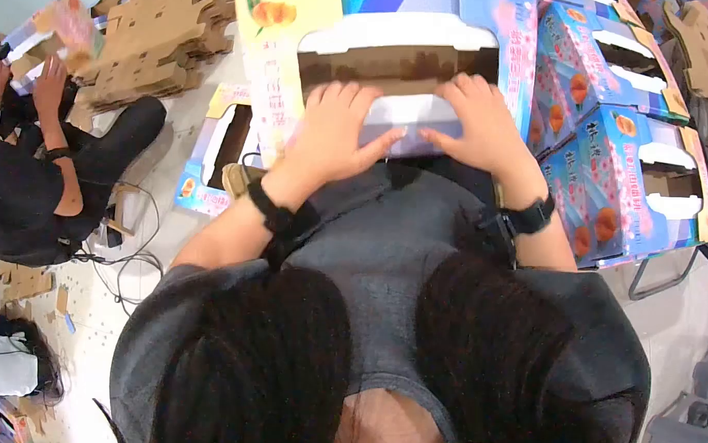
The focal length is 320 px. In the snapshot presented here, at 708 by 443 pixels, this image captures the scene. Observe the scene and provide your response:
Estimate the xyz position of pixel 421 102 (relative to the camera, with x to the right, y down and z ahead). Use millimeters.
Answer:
(93, -157, 395)

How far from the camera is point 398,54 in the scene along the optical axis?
419mm

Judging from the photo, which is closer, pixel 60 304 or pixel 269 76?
pixel 269 76

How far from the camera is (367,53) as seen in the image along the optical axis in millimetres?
412

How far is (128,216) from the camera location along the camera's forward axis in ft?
3.045

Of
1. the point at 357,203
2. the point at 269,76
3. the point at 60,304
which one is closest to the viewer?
the point at 269,76

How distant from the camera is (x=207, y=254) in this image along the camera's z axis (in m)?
0.344

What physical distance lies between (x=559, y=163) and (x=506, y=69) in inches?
12.49

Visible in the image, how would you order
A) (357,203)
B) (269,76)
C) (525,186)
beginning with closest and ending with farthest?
(525,186)
(269,76)
(357,203)

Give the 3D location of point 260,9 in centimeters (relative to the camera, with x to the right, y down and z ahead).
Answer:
(-10.5, -24.3, 29.4)

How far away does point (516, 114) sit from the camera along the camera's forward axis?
0.401 m

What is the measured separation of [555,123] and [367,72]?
42.2 centimetres

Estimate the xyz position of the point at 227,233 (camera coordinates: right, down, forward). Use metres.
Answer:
(-0.145, 0.016, 0.344)

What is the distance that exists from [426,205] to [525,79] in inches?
9.17

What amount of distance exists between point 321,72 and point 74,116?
1.378 meters

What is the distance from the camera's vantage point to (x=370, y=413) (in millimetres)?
176

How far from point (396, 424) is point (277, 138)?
1.158ft

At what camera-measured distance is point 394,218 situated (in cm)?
41.0

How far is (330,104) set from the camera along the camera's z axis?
356mm

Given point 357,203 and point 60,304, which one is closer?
point 357,203

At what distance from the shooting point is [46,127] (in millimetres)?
473

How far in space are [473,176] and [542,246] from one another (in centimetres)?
14.7

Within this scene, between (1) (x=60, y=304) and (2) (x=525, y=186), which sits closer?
(2) (x=525, y=186)
